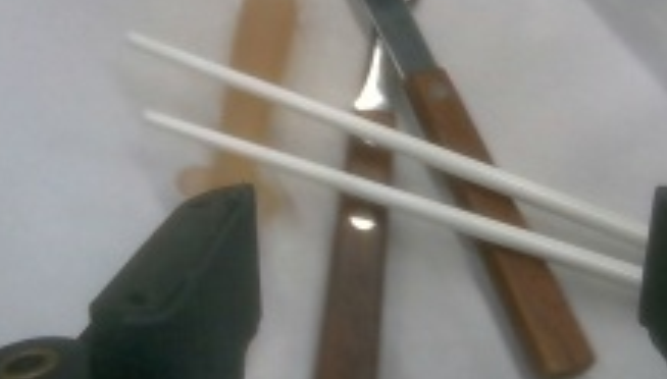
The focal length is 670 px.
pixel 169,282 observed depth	7.5 cm
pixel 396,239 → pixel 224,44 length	8.7 cm
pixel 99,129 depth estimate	20.4 cm
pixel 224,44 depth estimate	22.0 cm
